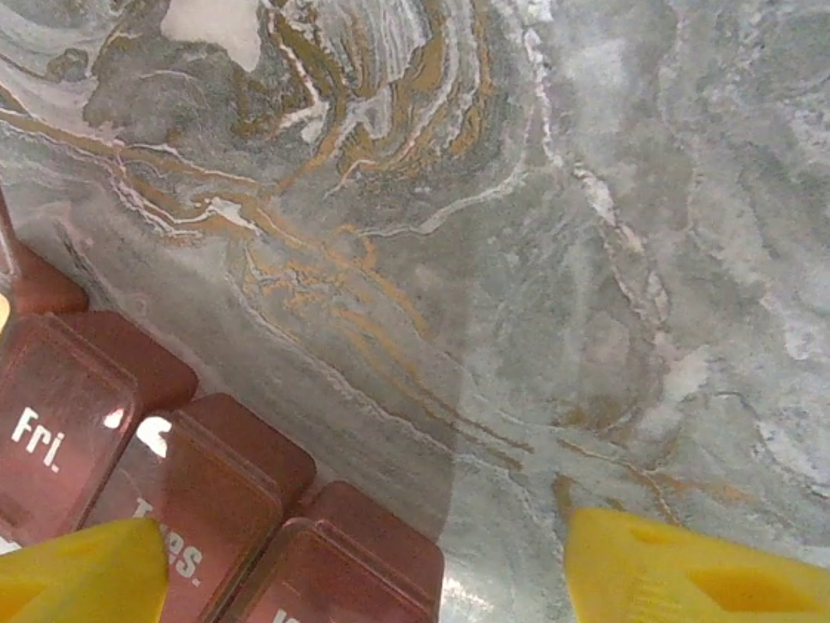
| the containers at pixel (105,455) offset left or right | left: 4.3 centimeters |
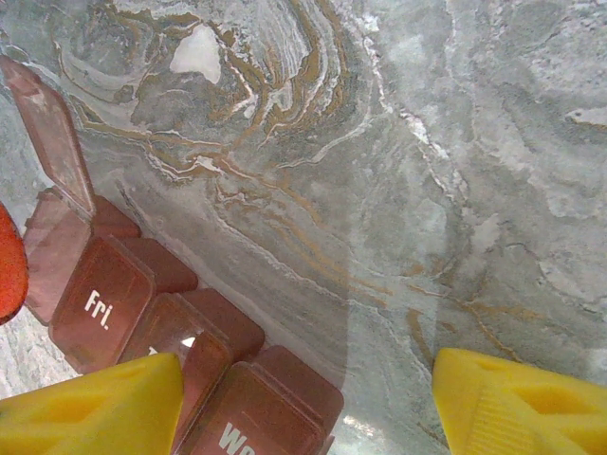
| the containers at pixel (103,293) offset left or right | left: 5.8 centimeters |
